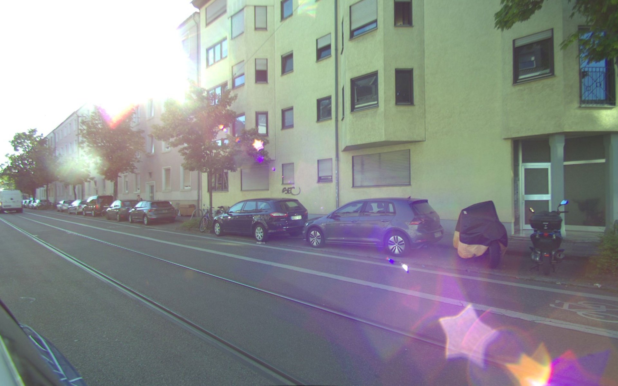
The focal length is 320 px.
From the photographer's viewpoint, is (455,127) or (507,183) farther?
(455,127)

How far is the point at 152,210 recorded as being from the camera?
18.9m

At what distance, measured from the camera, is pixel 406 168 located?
1169cm

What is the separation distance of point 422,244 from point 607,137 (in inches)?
243

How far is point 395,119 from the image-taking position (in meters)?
11.1

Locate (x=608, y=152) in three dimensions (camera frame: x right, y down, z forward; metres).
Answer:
(9.21, -1.15, 9.70)

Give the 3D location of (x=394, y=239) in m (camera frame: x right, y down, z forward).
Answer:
(2.25, 1.14, 7.98)

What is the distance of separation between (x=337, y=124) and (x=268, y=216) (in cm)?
535

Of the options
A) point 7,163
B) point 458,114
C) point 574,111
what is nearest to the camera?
point 574,111

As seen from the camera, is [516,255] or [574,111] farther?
[574,111]

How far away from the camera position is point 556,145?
34.9 feet

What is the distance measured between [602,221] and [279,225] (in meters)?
10.00

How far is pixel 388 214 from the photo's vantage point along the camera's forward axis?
813cm

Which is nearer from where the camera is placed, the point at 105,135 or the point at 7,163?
the point at 105,135

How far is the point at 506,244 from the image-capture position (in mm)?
6373

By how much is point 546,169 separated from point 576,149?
0.97m

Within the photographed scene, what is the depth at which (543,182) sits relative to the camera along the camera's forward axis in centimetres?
1077

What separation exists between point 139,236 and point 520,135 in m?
13.8

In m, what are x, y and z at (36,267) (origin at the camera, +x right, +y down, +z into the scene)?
(-5.89, 1.63, 7.08)

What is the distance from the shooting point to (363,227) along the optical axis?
8570 mm

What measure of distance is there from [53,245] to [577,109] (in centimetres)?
1603

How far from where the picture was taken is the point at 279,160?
1642 cm

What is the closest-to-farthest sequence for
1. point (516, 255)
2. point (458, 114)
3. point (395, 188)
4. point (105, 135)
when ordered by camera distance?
point (516, 255)
point (458, 114)
point (395, 188)
point (105, 135)
